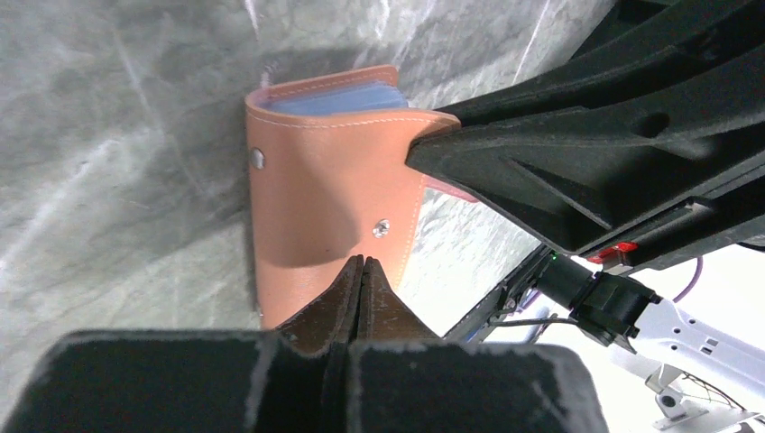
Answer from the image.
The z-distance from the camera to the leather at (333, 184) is 133 millimetres.
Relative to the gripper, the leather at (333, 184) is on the left.
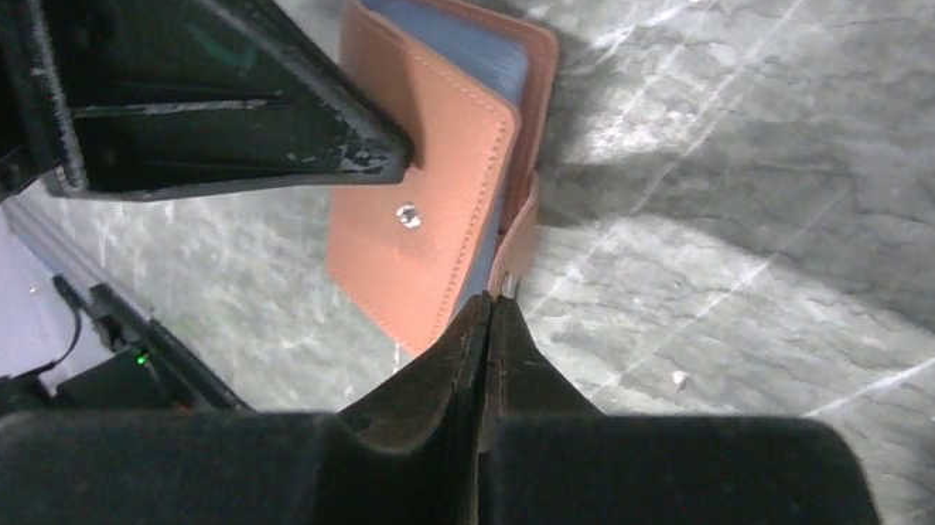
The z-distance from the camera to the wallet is 166 millimetres.
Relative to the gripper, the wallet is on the left.
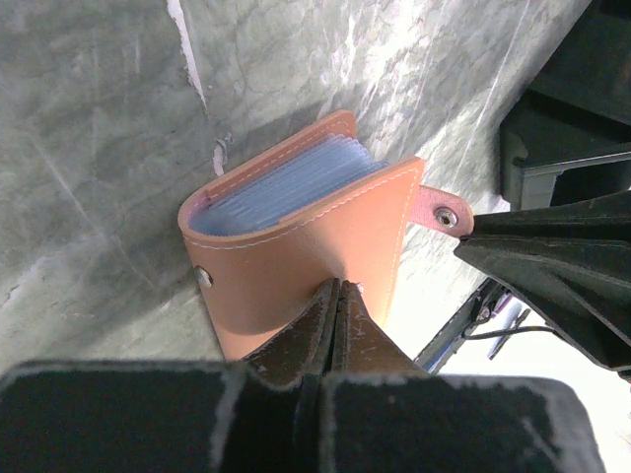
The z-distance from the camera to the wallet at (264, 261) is 116 millimetres.
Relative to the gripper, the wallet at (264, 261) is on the left.
